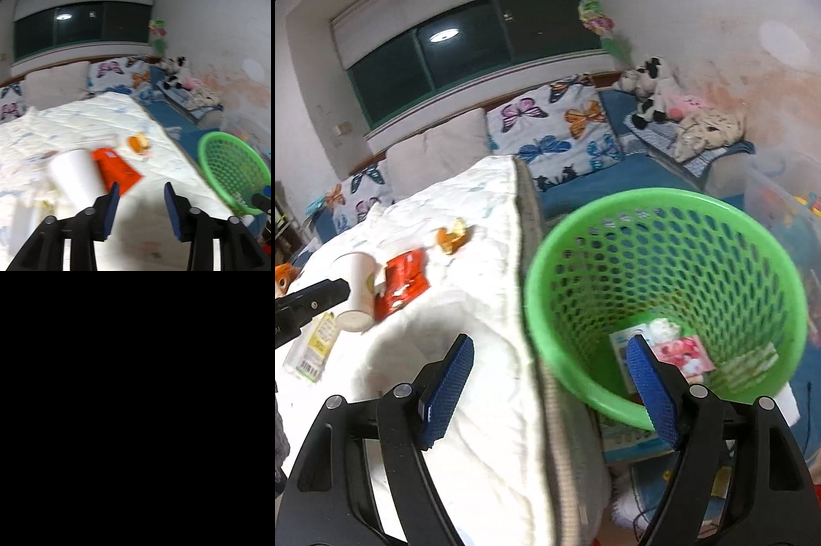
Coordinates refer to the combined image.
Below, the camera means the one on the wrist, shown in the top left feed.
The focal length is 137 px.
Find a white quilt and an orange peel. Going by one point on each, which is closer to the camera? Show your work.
White quilt: pixel (74, 124), depth ~ 35.7 cm
Orange peel: pixel (138, 143), depth ~ 27.8 cm
Compare the depths: 27.8 < 35.7
Answer: orange peel
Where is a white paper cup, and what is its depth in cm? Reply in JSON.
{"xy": [76, 175], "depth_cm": 15.9}
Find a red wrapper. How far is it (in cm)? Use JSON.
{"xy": [116, 169], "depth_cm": 23.2}
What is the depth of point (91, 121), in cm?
37.1
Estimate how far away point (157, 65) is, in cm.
118.3
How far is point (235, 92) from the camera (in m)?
0.77
